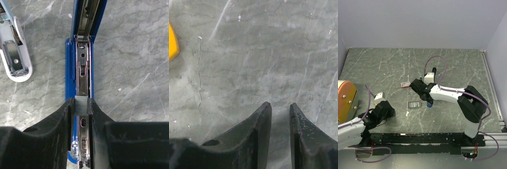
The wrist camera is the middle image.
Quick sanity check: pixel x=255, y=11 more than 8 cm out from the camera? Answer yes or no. yes
